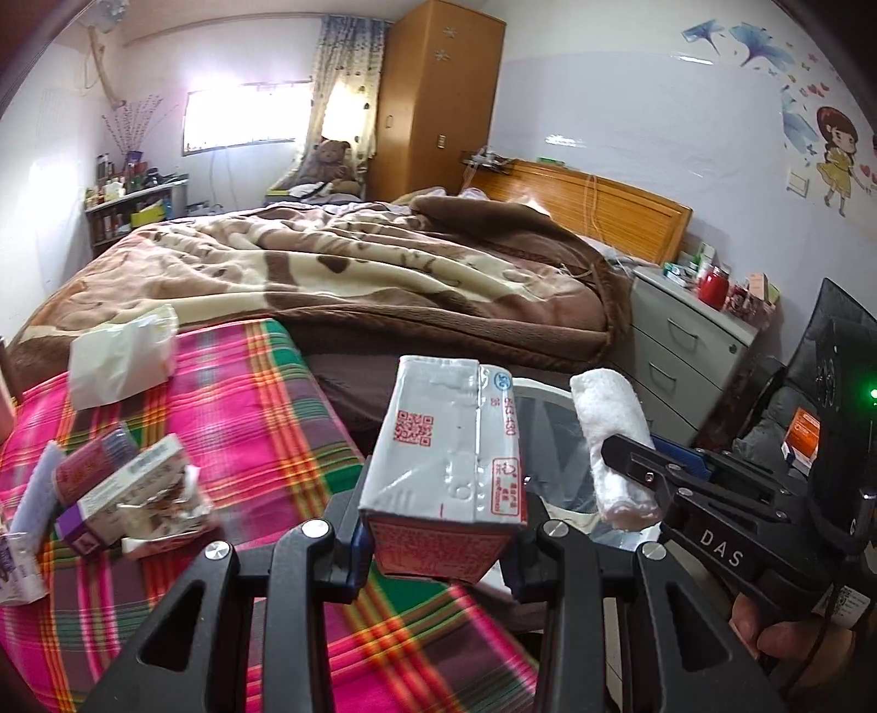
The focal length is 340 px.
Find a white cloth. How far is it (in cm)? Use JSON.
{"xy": [607, 405], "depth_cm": 17.7}
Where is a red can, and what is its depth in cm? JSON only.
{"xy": [713, 286], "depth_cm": 61.7}
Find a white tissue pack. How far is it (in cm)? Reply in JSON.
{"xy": [443, 503], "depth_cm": 7.1}
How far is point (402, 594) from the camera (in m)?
0.176
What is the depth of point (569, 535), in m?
0.075
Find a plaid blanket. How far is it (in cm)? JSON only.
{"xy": [248, 412], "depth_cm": 27.3}
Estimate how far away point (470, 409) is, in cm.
8.8
